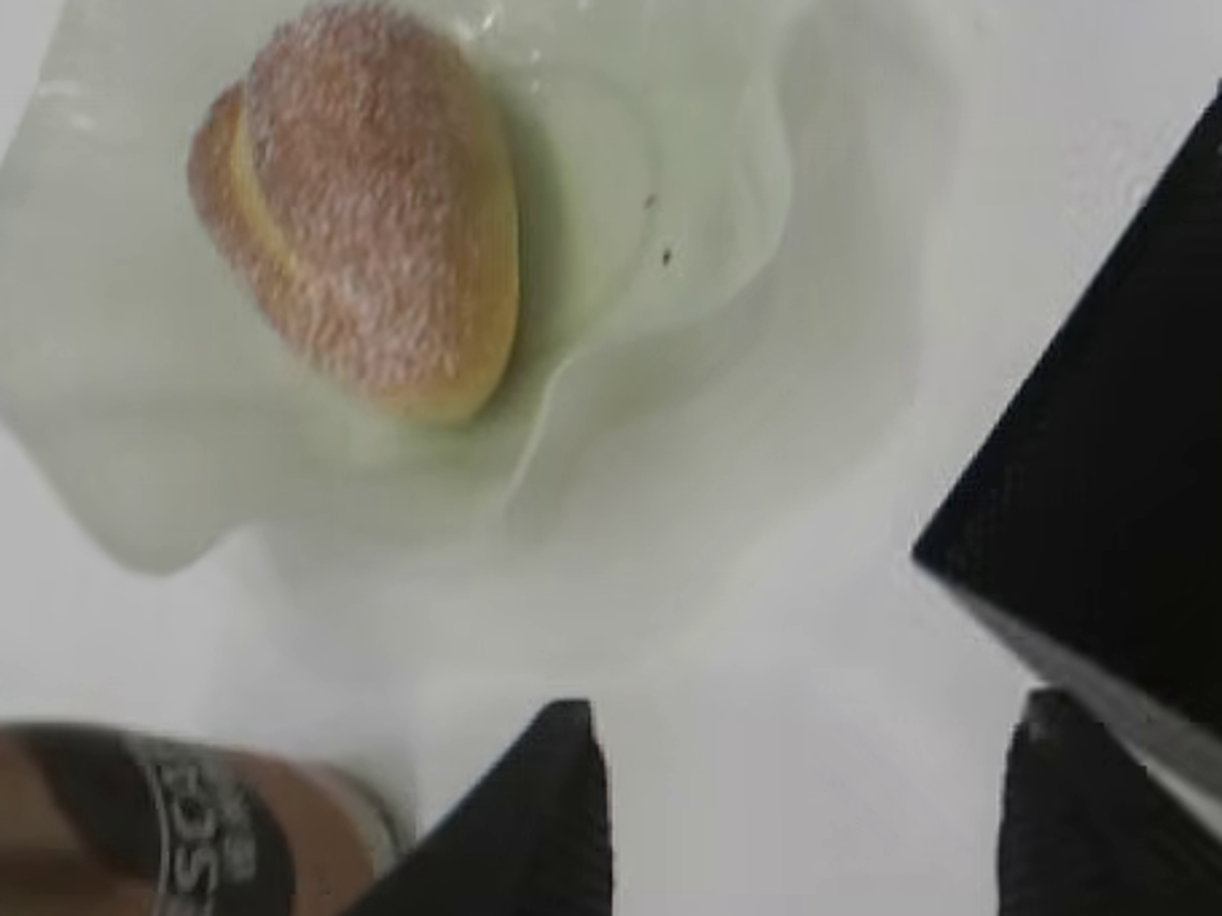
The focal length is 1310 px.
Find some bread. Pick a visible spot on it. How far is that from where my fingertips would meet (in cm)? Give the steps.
Where the fingertips would meet: pixel (795, 733), depth ~ 12.1 cm
Bread: pixel (361, 200), depth ~ 27.5 cm
Forward = object depth - fingertip depth = 27.5 - 12.1 = 15.4 cm
Right of the fingertips ~ -9.2 cm
Down from the fingertips ~ -7.9 cm
Total distance = sqrt(forward**2 + right**2 + down**2) = sqrt(15.4**2 + (-9.2)**2 + (-7.9)**2) = 19.6 cm
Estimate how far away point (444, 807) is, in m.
0.28
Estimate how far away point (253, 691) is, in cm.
31.6
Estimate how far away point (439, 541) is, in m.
0.31
